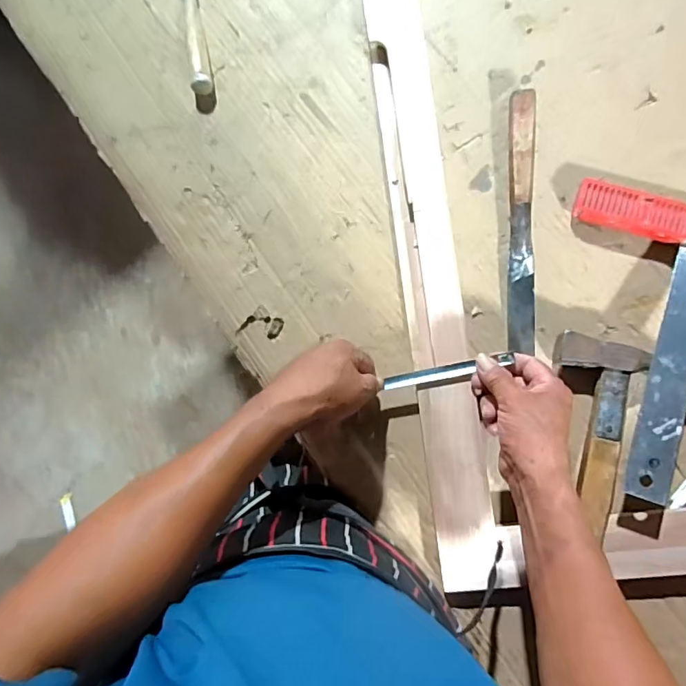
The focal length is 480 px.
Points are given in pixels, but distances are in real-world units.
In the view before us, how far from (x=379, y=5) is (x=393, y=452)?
492 millimetres

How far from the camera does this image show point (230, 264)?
57.0 cm

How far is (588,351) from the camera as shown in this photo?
478mm

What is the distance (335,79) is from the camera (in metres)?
0.575

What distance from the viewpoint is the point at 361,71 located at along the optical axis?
0.570m

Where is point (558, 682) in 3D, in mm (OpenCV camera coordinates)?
(161, 252, 348)

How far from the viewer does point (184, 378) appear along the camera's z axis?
1433mm

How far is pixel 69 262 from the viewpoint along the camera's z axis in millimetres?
1446

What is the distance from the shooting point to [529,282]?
1.684 feet

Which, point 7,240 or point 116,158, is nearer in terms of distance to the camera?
point 116,158

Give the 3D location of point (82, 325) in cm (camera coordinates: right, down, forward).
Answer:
(-76.5, -4.8, 144.4)

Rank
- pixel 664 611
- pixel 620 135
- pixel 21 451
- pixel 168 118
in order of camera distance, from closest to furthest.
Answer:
pixel 664 611
pixel 620 135
pixel 168 118
pixel 21 451

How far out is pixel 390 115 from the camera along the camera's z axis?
0.548 metres

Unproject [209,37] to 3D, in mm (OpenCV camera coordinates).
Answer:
(-160, -369, 601)

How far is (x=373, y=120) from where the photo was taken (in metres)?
0.561

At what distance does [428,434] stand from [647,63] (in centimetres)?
46.1

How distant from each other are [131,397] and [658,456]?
136.1 cm

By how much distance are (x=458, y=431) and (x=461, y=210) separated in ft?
0.803

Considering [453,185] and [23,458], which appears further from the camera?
[23,458]

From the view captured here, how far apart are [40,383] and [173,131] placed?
124.5cm

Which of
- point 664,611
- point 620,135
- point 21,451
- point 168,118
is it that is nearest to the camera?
point 664,611

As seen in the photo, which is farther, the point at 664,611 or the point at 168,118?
the point at 168,118

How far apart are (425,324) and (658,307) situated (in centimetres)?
23.9
